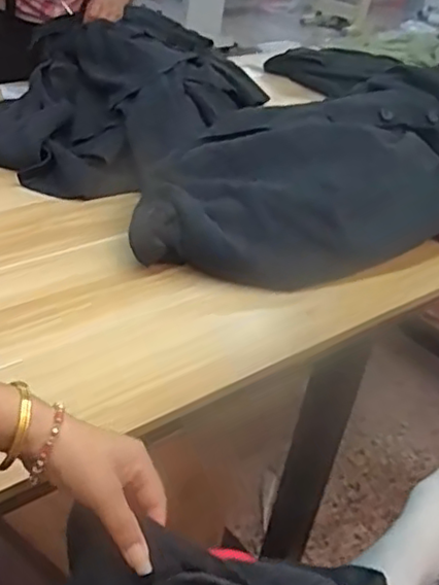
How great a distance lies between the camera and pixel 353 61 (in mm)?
1670

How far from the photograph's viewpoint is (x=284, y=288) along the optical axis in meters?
0.875

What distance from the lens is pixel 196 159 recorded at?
3.051ft

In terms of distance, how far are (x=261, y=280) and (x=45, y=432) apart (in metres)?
0.471

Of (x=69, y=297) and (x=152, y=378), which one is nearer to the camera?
(x=152, y=378)

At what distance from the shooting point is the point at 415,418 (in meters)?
1.742

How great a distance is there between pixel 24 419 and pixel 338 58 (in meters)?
1.532

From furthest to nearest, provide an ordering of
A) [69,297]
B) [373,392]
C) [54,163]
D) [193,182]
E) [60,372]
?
1. [373,392]
2. [54,163]
3. [193,182]
4. [69,297]
5. [60,372]

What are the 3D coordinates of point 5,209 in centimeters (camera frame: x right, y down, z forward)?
(-31.5, -12.2, 91.4)

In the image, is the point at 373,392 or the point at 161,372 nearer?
the point at 161,372

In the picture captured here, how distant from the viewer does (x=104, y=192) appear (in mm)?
987

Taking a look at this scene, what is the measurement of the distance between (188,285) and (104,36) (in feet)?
1.919

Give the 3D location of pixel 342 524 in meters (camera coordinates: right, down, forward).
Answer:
(0.239, 0.465, 1.451)

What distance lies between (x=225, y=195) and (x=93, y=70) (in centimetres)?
36.8

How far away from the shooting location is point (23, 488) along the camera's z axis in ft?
1.836

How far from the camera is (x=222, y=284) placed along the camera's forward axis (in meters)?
0.853

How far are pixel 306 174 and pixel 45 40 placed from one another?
0.698 metres

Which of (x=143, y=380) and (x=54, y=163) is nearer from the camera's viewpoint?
(x=143, y=380)

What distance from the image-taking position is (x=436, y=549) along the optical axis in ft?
2.679

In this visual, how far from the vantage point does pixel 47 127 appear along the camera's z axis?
102.0cm

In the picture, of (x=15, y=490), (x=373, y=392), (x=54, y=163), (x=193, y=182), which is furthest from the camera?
(x=373, y=392)

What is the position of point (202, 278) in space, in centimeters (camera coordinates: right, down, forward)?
(-2.4, -2.0, 85.5)

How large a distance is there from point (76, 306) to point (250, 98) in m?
0.657
